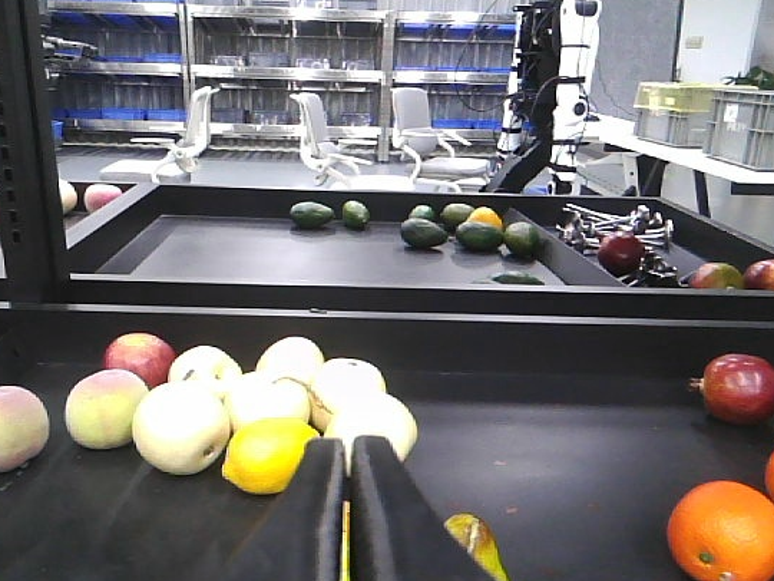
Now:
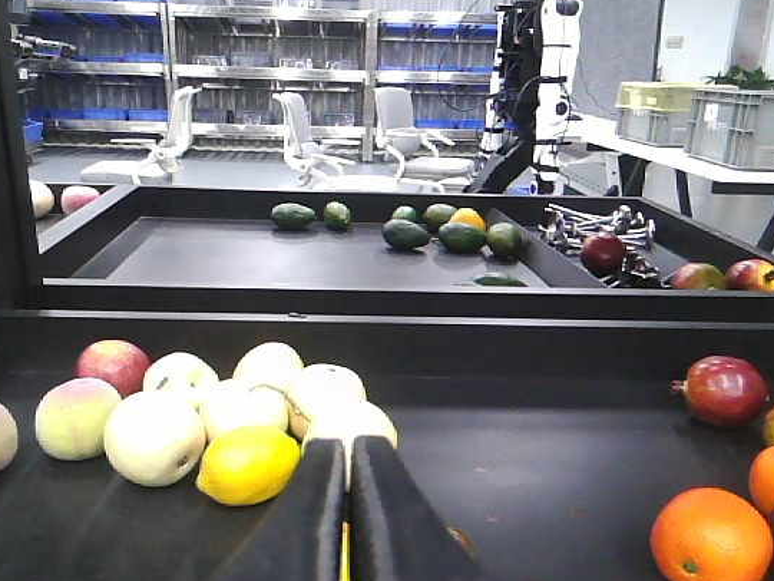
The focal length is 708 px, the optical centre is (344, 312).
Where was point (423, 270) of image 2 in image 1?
[441, 268]
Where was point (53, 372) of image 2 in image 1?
[82, 364]
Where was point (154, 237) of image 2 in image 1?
[175, 234]
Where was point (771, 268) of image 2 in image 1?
out of view
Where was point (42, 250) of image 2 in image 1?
[69, 245]
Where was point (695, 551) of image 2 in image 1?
[711, 542]
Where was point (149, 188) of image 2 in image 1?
[171, 187]
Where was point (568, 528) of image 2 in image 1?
[585, 520]
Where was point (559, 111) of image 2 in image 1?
[577, 111]
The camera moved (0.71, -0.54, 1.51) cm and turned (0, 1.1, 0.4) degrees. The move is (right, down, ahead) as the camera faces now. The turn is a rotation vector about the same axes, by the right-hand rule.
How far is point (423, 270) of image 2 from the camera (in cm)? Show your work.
Match in image 1: (441, 268)
Lens distortion: small
Corrected for the turn = (441, 268) rotated by (0, -1.1, -0.4) degrees = (427, 267)
Parallax in x = 427 - 423 = 4 px, too small to triangulate
Estimated depth ~ 128.3 cm
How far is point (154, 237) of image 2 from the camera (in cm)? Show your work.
Match in image 1: (175, 234)
Lens distortion: small
Corrected for the turn = (175, 234) rotated by (0, -1.1, -0.4) degrees = (160, 235)
Parallax in x = 160 - 154 = 6 px, too small to triangulate
Estimated depth ~ 143.5 cm
